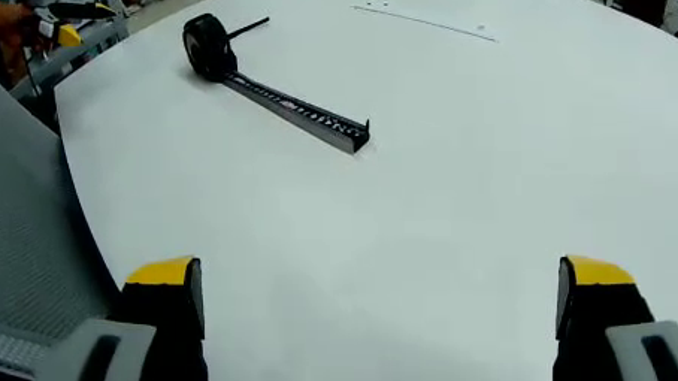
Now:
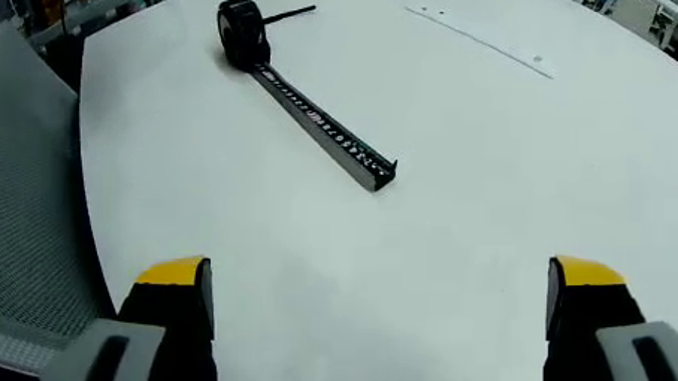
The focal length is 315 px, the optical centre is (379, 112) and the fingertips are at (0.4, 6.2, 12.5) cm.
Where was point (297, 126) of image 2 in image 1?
[273, 115]
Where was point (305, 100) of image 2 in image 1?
[276, 93]
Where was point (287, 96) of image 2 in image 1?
[259, 93]
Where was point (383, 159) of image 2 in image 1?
[355, 123]
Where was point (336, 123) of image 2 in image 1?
[309, 105]
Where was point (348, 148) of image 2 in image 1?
[324, 122]
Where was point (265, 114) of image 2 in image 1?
[240, 112]
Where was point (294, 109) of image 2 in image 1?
[268, 102]
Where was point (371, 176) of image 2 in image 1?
[348, 140]
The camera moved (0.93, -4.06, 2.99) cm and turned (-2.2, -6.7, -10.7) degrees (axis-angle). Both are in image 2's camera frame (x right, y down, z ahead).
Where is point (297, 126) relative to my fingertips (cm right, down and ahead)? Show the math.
In image 1: (273, 115)
Lens distortion: small
Without the rotation = (273, 115) rotated by (2.2, 6.7, 10.7) degrees = (315, 87)
Shift in y = 87 − 126 = -39 px
Pixels from centre = 87 − 112 = -25 px
Depth = (focal length × move down − pixels from centre × move ahead) / shift = (315 × (-4.06) − (-25) × 2.99) / (-39) = (-1278.9 − (-74.75)) / (-39) = -1204.15 / (-39) = 30.9 cm
Right of the camera ≈ -8.3 cm
Down from the camera ≈ 1.4 cm
From the fingertips = (right, down, depth) − fingertips = (-8.3, 1.4, 30.9) − (0.4, 6.2, 12.5) = (-8.7, -4.8, 18.4) cm
Between the fingers? no
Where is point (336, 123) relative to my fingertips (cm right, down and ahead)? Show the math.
In image 1: (309, 105)
Lens distortion: small
Without the rotation = (309, 105) rotated by (2.2, 6.7, 10.7) degrees = (350, 84)
Shift in y = 84 − 123 = -39 px
Pixels from centre = 84 − 112 = -28 px
Depth = (focal length × move down − pixels from centre × move ahead) / shift = (315 × (-4.06) − (-28) × 2.99) / (-39) = (-1278.9 − (-83.72)) / (-39) = -1195.18 / (-39) = 30.6 cm
Right of the camera = (x − centre x) × depth / focal length = (336 − 379) × 30.6 / 315 = -4.2 cm
Down from the camera = (y − centre y) × depth / focal length = (123 − 112) × 30.6 / 315 = 1.1 cm
From the fingertips = (right, down, depth) − fingertips = (-4.2, 1.1, 30.6) − (0.4, 6.2, 12.5) = (-4.6, -5.1, 18.1) cm
Between the fingers? no
